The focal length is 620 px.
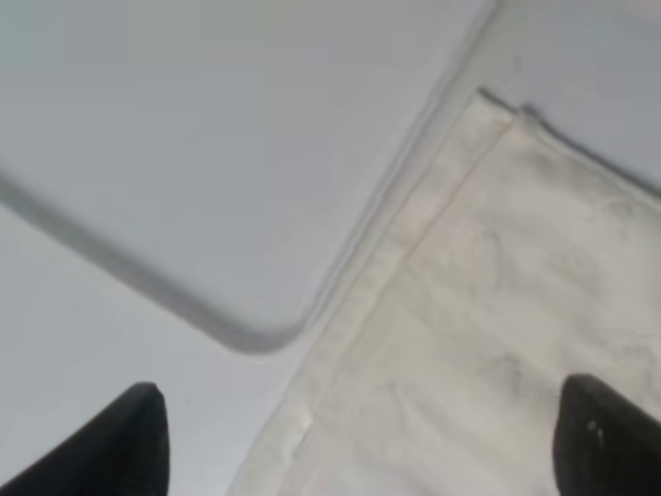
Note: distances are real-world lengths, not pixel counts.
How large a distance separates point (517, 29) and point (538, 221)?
0.098 metres

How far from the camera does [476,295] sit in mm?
316

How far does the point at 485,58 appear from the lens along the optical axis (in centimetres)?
32.0

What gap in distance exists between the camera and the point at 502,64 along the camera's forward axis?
319mm

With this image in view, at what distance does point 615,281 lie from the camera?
11.93 inches

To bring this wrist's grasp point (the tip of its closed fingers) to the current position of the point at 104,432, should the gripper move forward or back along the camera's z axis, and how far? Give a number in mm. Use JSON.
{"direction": "back", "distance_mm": 25}

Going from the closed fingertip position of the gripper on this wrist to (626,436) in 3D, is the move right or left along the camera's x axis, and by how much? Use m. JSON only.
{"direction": "right", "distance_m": 0.041}

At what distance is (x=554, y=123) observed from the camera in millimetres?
315

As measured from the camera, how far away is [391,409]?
12.88 inches

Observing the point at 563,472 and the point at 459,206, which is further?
the point at 459,206

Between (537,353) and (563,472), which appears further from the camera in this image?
(537,353)

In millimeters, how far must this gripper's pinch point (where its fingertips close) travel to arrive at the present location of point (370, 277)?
207

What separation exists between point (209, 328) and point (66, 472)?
26.0cm

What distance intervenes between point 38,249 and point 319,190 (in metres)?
0.167

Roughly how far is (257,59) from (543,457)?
251mm

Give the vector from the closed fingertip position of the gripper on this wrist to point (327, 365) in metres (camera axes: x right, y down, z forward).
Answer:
(-0.008, 0.030, 0.211)

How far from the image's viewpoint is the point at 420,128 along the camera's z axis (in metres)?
0.324

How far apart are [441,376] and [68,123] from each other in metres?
0.247

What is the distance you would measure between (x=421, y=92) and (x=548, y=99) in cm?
6.3

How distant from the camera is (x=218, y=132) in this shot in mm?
341

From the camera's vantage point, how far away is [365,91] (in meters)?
0.328

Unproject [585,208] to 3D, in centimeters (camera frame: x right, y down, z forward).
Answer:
(12.1, -2.1, 30.6)

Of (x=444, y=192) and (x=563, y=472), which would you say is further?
(x=444, y=192)

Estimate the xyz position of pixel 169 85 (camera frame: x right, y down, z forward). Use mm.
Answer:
(-91, -91, 344)

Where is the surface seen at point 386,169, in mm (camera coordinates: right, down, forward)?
(26, -43, 327)
